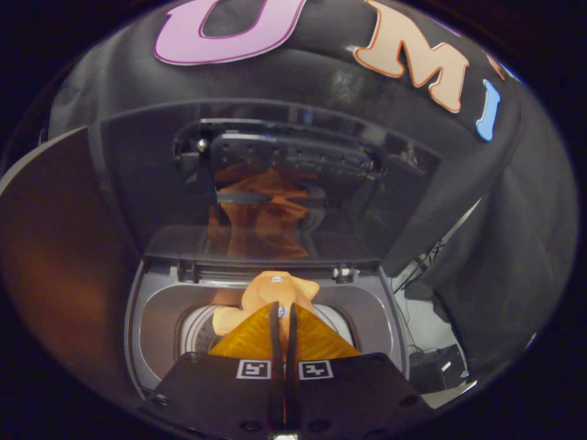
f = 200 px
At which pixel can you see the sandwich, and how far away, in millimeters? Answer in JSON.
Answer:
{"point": null, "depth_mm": null}
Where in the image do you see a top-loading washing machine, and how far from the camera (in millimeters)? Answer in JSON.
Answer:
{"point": [164, 330], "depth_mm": 197}
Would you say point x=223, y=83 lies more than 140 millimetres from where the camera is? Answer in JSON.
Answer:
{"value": true}
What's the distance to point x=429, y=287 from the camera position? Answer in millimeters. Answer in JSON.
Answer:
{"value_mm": 1027}
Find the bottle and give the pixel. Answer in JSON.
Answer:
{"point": null}
